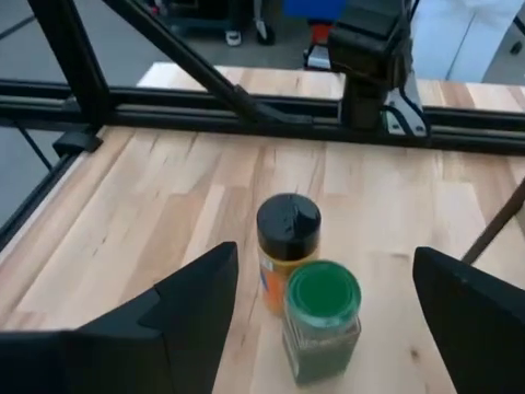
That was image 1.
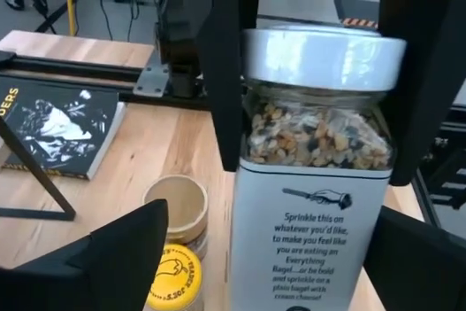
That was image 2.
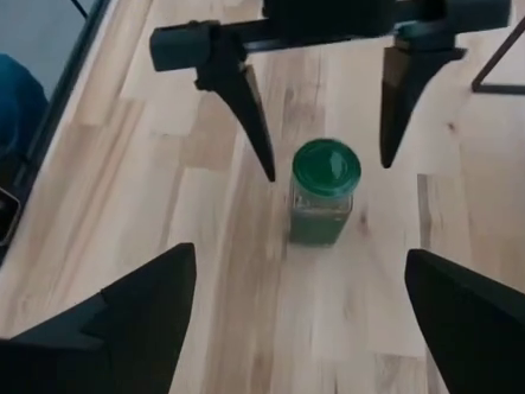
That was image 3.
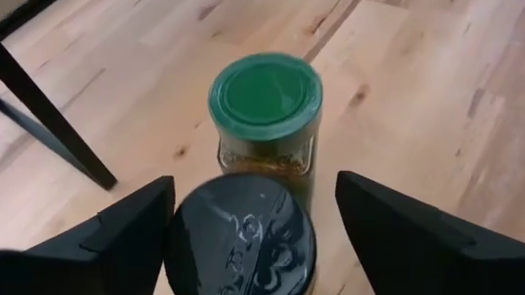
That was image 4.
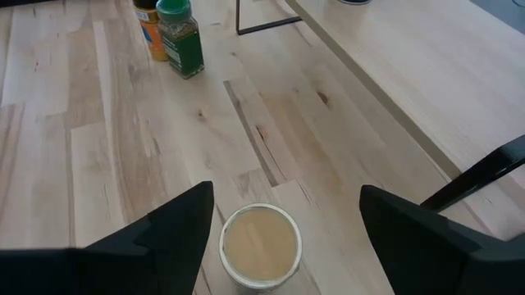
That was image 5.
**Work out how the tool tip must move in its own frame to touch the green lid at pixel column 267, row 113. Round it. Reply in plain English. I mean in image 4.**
0.01 meters to the right, 0.02 meters up and 0.01 meters forward, relative to the hand.

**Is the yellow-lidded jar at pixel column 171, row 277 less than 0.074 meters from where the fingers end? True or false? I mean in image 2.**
False.

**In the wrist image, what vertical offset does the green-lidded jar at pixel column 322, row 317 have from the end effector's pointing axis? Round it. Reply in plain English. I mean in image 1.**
Should be 0.08 meters down.

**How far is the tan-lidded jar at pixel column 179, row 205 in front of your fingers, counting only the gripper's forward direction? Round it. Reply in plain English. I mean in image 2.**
0.13 meters from the fingertips.

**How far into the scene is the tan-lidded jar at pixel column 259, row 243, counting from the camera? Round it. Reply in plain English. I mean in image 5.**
About 0.19 meters from the camera.

